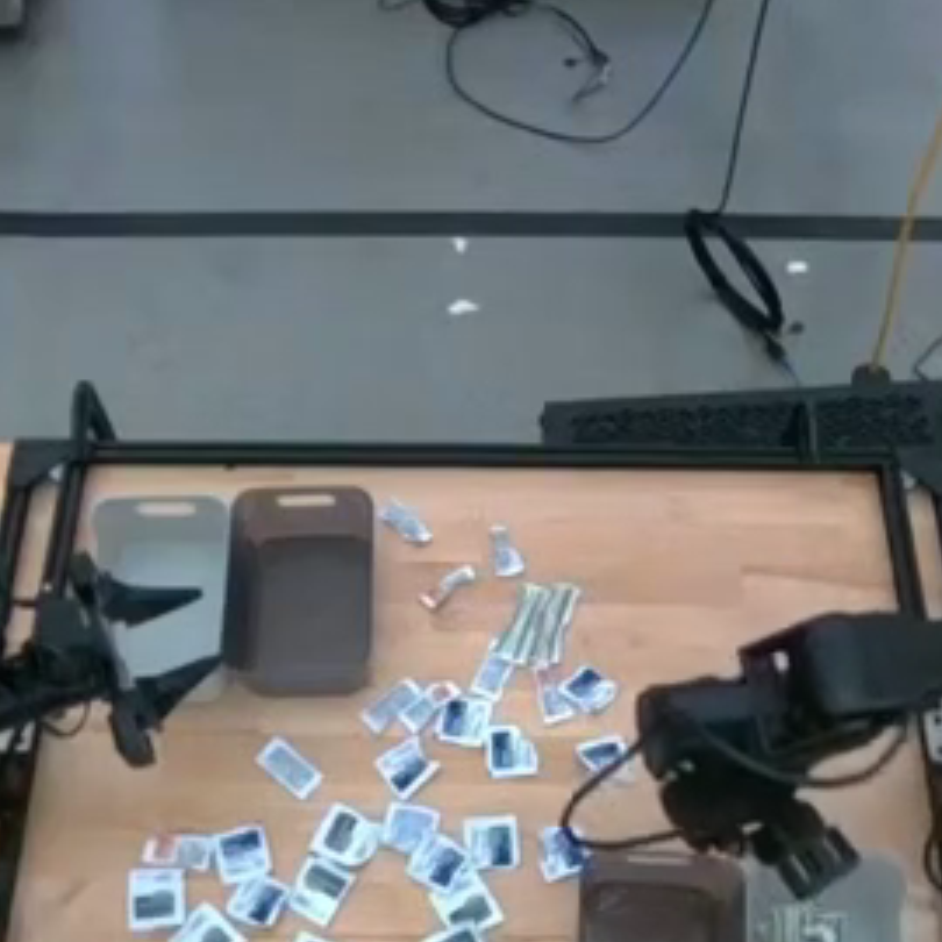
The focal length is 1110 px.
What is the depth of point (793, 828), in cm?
79.6
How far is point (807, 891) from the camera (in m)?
0.768
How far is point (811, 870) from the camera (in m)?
0.772
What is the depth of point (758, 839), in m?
0.816
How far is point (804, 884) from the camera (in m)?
0.769
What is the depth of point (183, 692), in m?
0.905
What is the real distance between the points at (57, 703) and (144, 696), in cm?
7.6
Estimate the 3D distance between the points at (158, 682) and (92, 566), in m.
0.113
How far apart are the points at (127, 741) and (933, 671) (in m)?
0.567
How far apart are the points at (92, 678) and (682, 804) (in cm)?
45.6
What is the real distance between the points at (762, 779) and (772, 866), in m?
0.071
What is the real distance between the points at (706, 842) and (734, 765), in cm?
5.7
